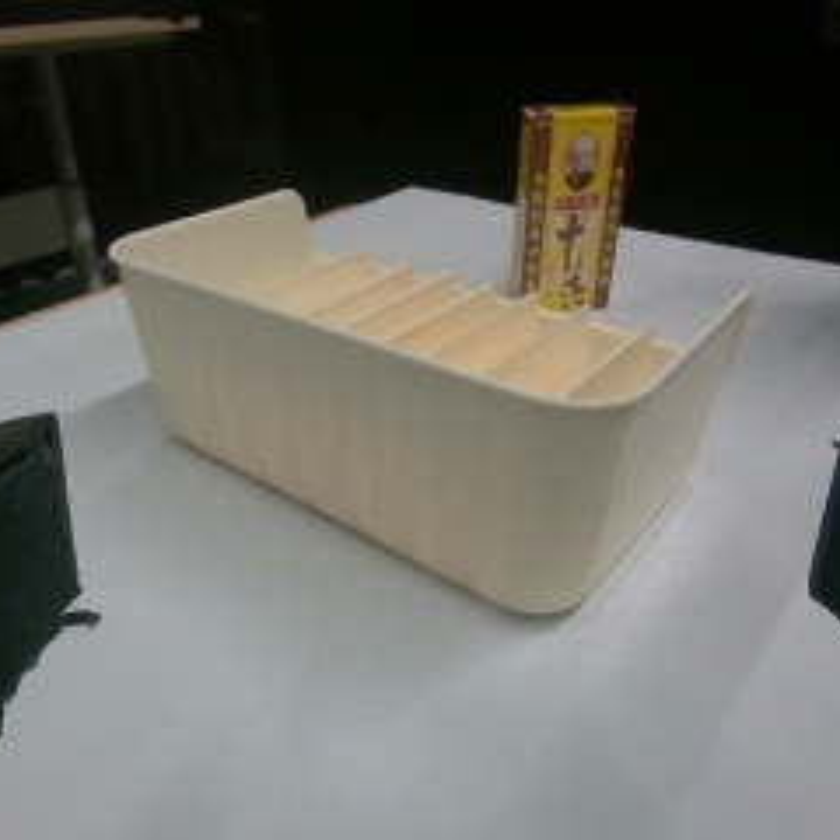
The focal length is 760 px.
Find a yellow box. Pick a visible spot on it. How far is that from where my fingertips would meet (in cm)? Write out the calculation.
Where the fingertips would meet: pixel (436, 470), depth ≈ 11.4 cm
Yellow box: pixel (575, 134), depth ≈ 42.8 cm
Forward = object depth − fingertip depth = 42.8 − 11.4 = 31.4 cm
Right of the fingertips ≈ 10.6 cm
Down from the fingertips ≈ -16.9 cm
Straight-line distance = √(forward² + right² + down²) = √(31.4² + 10.6² + (-16.9)²) = 37.2 cm
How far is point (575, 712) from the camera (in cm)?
22.8
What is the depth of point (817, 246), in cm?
64.2
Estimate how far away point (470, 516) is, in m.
0.24
